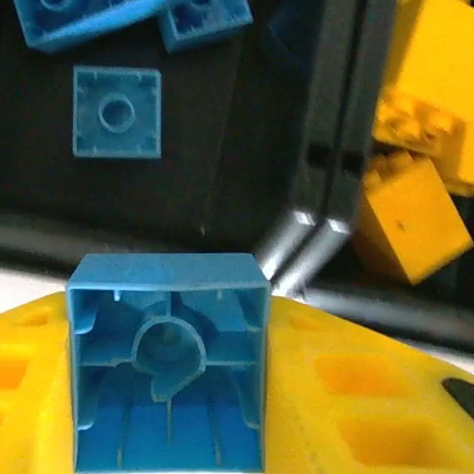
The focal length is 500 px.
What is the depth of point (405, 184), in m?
0.188
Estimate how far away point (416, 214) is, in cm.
18.8
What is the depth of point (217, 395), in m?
0.080
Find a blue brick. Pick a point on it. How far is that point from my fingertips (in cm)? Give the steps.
Where the fingertips would meet: pixel (169, 324), depth ≈ 9.5 cm
Blue brick: pixel (167, 368), depth ≈ 7.9 cm
Forward = object depth - fingertip depth = 7.9 - 9.5 = -1.6 cm
Right of the fingertips ≈ -0.1 cm
Down from the fingertips ≈ 0.2 cm
Total distance = √(forward² + right² + down²) = √((-1.6)² + (-0.1)² + 0.2²) = 1.6 cm
